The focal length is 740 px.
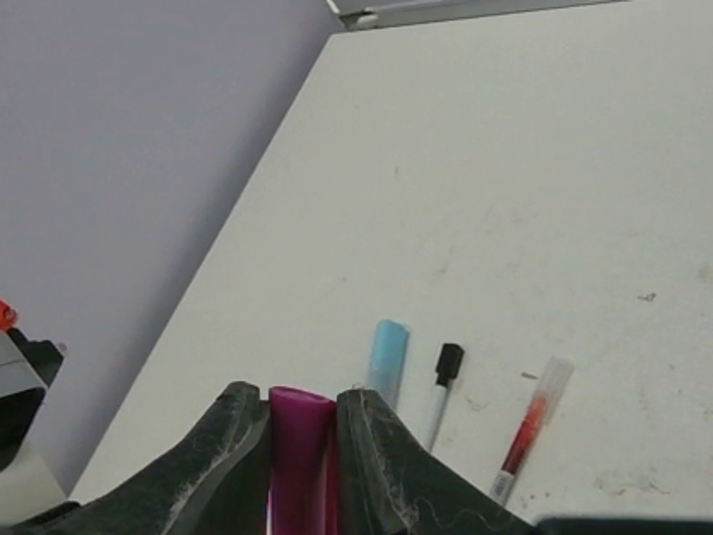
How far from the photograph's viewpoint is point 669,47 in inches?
23.98

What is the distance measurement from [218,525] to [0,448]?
0.153 meters

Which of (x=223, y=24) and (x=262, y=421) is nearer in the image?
(x=262, y=421)

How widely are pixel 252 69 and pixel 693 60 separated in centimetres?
44.5

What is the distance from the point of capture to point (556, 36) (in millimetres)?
684

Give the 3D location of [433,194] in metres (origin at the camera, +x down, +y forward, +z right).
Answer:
(-0.063, 0.653, 0.065)

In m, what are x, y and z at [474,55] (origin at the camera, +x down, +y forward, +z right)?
(-0.202, 0.729, 0.112)

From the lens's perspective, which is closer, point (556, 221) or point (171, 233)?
point (556, 221)

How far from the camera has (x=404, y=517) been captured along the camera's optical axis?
0.081 meters

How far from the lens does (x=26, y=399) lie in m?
0.196

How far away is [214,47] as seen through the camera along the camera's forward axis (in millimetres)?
782

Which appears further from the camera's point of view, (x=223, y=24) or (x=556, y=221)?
(x=223, y=24)

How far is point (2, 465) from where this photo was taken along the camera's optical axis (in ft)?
0.698

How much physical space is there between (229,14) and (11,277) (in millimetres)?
358

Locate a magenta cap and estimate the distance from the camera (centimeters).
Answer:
[298, 491], 14.4 centimeters

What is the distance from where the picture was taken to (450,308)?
1.885 ft

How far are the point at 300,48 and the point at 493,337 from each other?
0.481m

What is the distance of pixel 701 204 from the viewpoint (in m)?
0.516
